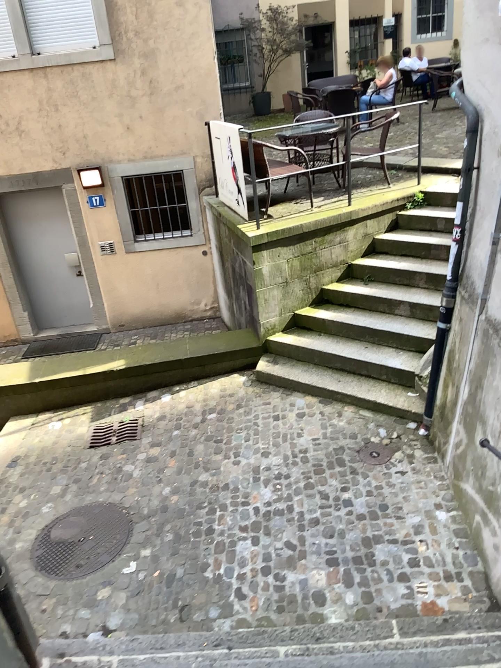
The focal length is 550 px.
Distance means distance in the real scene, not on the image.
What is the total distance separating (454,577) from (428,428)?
4.53 ft

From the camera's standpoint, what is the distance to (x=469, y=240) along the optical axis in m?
3.80

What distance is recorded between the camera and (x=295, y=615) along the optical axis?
321cm

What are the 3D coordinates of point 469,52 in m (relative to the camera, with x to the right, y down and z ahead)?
(1.45, -1.81, 3.66)

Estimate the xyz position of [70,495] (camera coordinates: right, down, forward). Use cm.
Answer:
(-144, 136, 447)

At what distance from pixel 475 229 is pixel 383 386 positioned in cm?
179

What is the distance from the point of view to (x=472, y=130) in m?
3.66

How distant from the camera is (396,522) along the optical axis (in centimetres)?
374

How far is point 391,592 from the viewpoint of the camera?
326cm

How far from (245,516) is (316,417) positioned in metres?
1.30

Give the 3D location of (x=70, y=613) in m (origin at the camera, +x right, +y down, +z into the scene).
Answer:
(-1.11, 1.78, 3.44)

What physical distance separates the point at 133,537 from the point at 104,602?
1.78ft

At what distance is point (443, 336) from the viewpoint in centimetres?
420

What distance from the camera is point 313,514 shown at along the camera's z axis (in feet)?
12.9

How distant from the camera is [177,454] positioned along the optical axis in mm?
4812

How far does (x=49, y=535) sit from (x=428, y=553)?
8.78 ft

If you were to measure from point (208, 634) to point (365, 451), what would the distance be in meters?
1.90

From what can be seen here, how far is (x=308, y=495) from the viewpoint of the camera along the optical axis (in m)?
4.09
